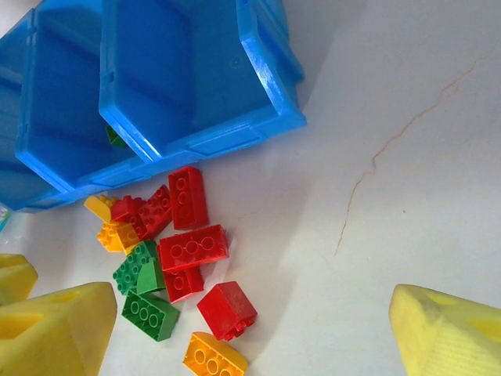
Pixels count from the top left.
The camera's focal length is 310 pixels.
check: width of the red lego < 10 centimetres?
A: No B: Yes
B
I want to know how far the red lego at column 228, row 309 is from the thin crack at column 371, row 172.
A: 33.6 centimetres B: 17.1 centimetres
B
What's the distance to the thin crack from the camera position?
A: 75.8 centimetres B: 25.7 centimetres C: 44.2 centimetres
B
